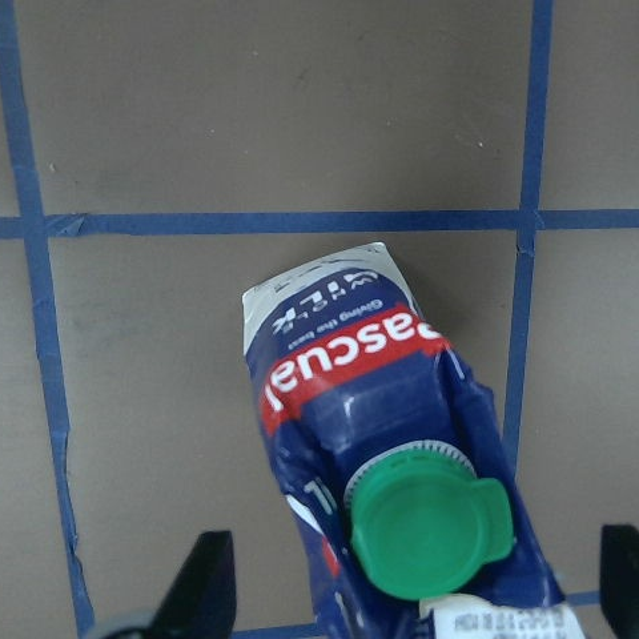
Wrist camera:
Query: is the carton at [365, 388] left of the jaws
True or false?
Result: True.
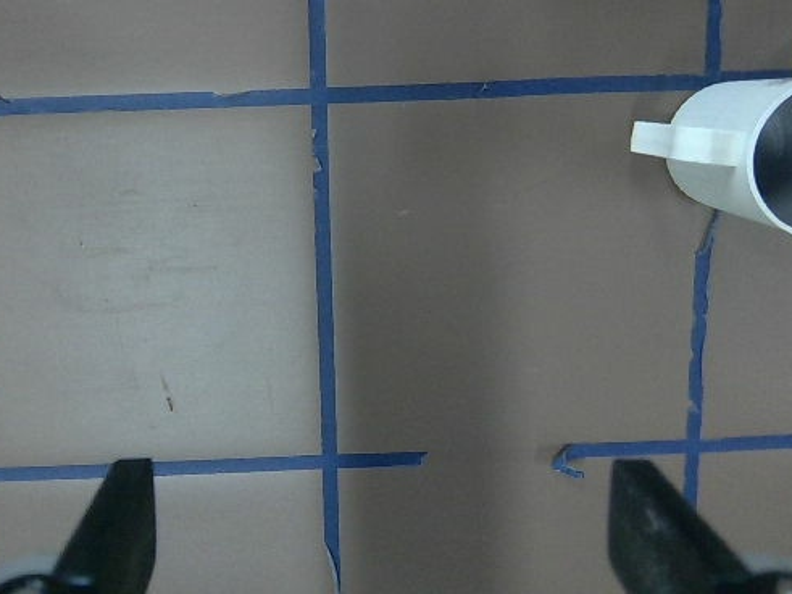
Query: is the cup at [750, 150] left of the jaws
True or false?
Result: False.
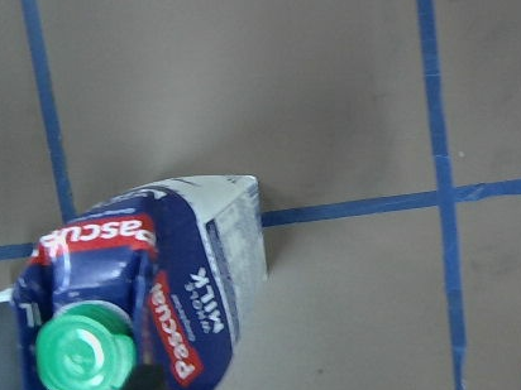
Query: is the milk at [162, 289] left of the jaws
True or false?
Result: True.
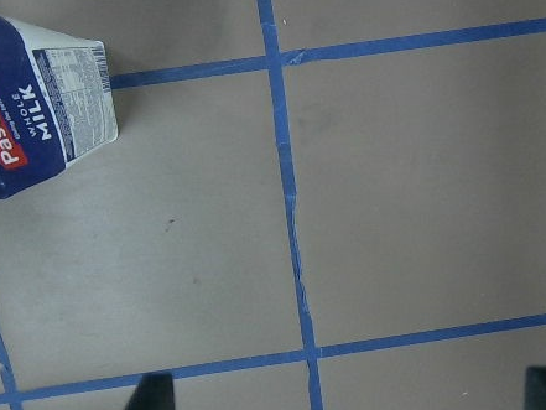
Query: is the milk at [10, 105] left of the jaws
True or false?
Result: True.
